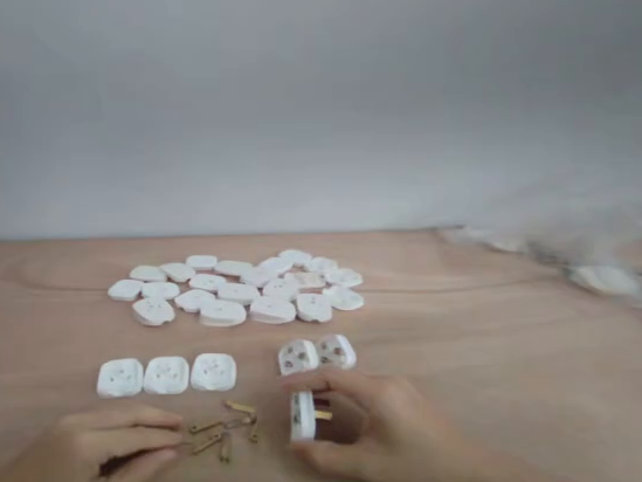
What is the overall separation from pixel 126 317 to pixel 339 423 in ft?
0.84

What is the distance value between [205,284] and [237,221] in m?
0.43

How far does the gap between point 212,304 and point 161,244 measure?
0.22 metres

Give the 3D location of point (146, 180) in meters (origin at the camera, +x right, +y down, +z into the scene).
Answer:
(-0.424, -0.196, 0.858)

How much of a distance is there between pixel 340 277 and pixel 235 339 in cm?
20.2

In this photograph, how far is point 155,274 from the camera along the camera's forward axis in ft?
1.60

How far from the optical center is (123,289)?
444mm

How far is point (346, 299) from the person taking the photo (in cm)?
48.1

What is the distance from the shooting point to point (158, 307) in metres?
0.41

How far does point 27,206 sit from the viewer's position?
2.691ft

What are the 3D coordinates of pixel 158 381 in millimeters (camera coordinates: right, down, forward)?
(-142, 166, 318)

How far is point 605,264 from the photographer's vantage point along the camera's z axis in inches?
22.26

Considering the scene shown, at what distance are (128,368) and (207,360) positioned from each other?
0.07 meters

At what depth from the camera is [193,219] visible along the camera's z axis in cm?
86.9

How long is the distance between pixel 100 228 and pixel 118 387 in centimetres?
69.9

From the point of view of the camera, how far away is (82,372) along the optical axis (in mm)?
313

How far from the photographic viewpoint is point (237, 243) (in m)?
0.61

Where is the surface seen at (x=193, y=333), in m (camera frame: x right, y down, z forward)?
(-0.133, 0.130, 0.385)
